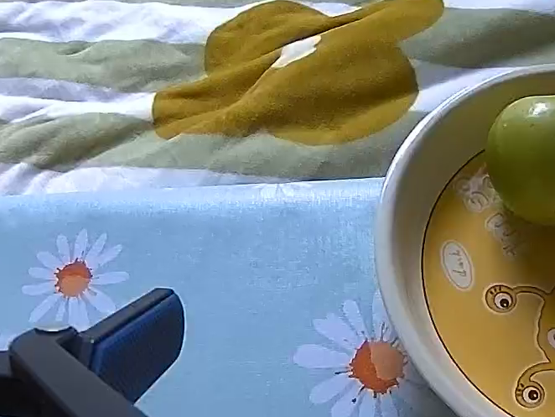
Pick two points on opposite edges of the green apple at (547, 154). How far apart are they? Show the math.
Physical size ≈ 5.5 cm
Endpoints: (544, 96), (551, 225)
Apparent size = √((551 − 544)² + (225 − 96)²) = 129 px
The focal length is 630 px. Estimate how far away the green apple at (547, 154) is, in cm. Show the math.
Distance = focal length × physical size ÷ apparent size = 630 × 5.5 ÷ 129 = 26.9 cm
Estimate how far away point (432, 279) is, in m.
0.258
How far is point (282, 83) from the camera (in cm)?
59.1
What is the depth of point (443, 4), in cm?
65.2
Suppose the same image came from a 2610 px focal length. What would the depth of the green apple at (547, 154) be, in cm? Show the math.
Distance = focal length × physical size ÷ apparent size = 2610 × 5.5 ÷ 129 = 111.3 cm
